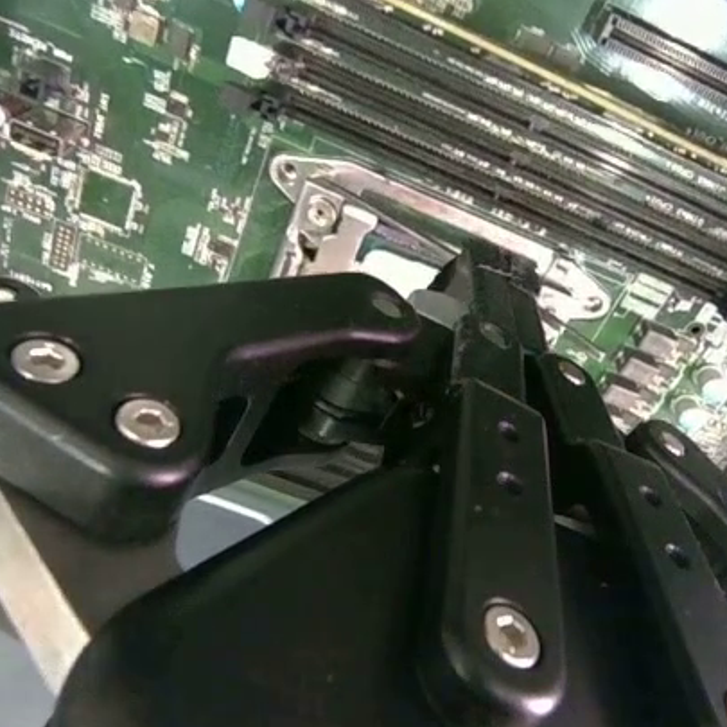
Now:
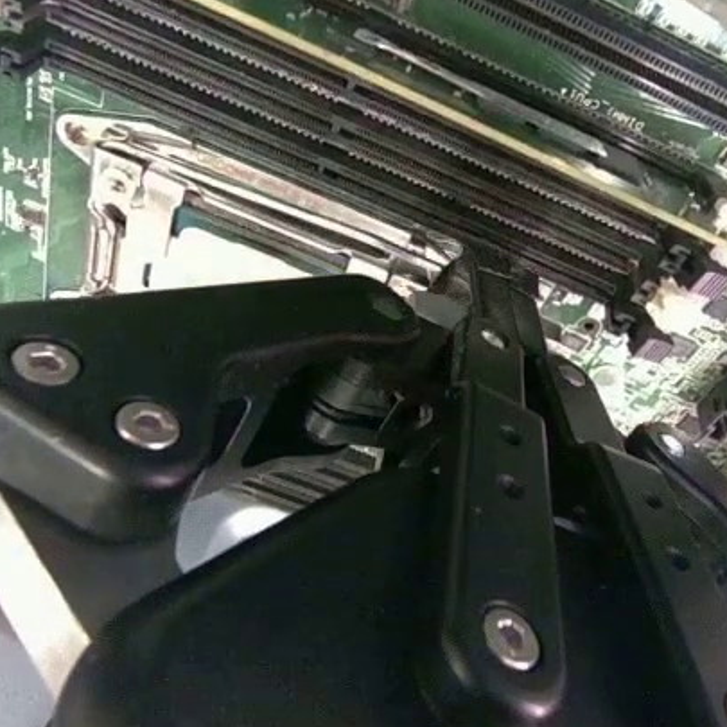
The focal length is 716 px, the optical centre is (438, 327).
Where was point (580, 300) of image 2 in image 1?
[690, 307]
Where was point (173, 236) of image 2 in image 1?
[357, 259]
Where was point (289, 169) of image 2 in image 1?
[468, 198]
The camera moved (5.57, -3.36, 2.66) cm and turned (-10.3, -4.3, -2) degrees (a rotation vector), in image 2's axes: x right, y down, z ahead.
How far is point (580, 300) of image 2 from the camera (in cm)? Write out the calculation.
In image 1: (690, 307)
Lens distortion: small
Without the rotation = (690, 307) rotated by (10.3, 4.3, 2) degrees = (761, 184)
Disparity in x = 761 − 580 = 181 px
Pixels from centre = 761 − 438 = 323 px
Depth = (focal length × move right − pixels from centre × move ahead) / disparity = (716 × 5.57 − 323 × 2.66) / 181 = (3988.12 − 859.18) / 181 = 3128.94 / 181 = 17.3 cm
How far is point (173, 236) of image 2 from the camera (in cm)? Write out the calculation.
In image 1: (357, 259)
Lens distortion: small
Without the rotation = (357, 259) rotated by (10.3, 4.3, 2) degrees = (414, 124)
Disparity in x = 414 − 173 = 241 px
Pixels from centre = 414 − 438 = -24 px
Depth = (focal length × move right − pixels from centre × move ahead) / disparity = (716 × 5.57 − (-24) × 2.66) / 241 = (3988.12 − (-63.84)) / 241 = 4051.96 / 241 = 16.8 cm
